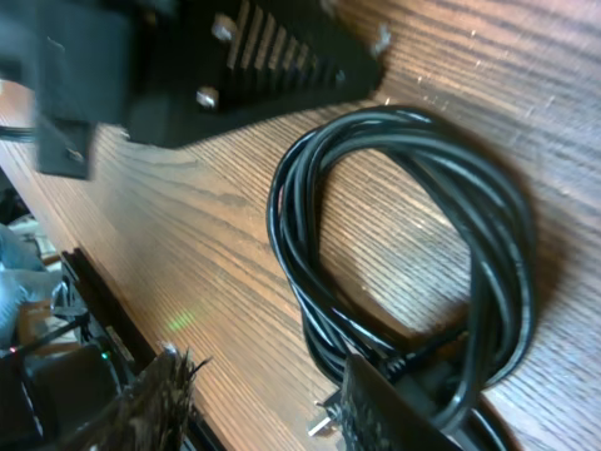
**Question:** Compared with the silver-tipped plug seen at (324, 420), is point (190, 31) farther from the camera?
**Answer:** no

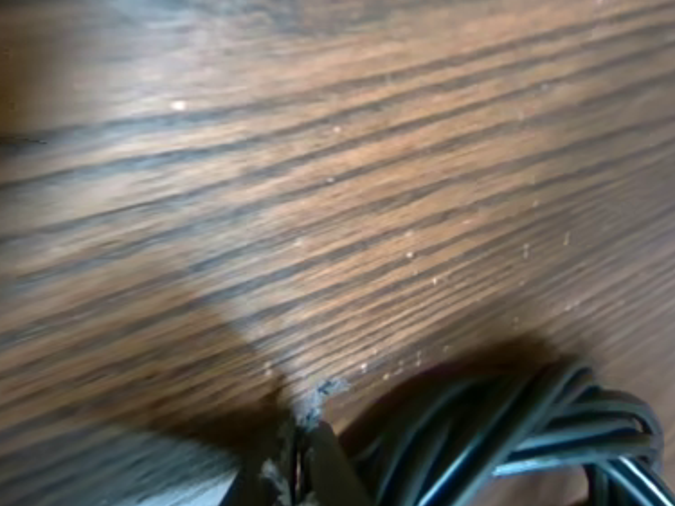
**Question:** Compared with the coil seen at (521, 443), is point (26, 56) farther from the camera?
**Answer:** no

